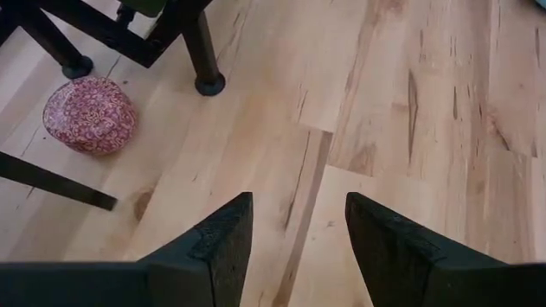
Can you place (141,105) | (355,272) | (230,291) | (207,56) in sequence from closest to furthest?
(230,291)
(355,272)
(207,56)
(141,105)

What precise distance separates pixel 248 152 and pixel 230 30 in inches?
5.67

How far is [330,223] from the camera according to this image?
222 millimetres

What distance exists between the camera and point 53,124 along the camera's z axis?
21.3 centimetres

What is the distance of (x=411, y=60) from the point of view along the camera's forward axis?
0.28 metres

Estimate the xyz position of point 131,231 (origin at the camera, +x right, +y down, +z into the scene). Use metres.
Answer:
(-0.112, 0.062, 0.222)

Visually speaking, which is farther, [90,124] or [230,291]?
[90,124]

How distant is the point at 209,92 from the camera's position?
0.27 m

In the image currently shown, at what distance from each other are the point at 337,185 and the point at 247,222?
0.16 metres

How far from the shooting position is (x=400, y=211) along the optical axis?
0.23 m

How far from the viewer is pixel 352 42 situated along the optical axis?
0.29 m

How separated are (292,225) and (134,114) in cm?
16.5

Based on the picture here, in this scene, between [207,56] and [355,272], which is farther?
[207,56]

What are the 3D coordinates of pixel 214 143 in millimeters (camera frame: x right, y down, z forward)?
(-52, -9, 251)

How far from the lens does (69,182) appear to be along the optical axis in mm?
176

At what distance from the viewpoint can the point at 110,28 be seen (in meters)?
0.19

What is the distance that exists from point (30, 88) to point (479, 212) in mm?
426

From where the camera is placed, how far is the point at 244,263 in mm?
89

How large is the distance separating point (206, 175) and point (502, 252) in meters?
0.24

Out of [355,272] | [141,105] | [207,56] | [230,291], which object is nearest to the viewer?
[230,291]

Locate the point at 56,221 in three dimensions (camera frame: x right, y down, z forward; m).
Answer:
(-0.175, 0.056, 0.226)

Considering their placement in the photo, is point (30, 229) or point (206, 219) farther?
point (30, 229)

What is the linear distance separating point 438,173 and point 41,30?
0.35 meters
